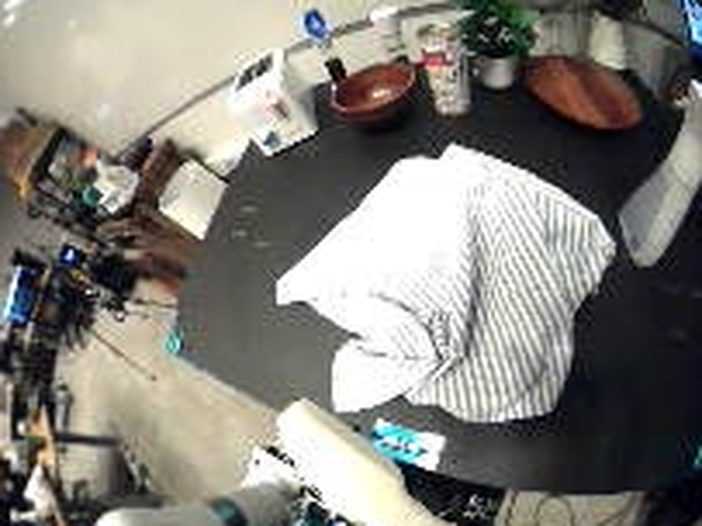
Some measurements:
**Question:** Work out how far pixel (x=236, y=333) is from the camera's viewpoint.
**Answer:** 18.7 in

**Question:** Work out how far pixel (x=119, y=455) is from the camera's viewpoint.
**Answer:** 56.6 in

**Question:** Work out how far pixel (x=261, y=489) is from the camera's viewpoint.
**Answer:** 13.5 in

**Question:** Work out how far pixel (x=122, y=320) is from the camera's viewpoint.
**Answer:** 86.5 in

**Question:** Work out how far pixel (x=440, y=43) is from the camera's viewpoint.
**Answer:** 14.0 in

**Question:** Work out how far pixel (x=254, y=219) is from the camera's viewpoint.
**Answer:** 23.3 in

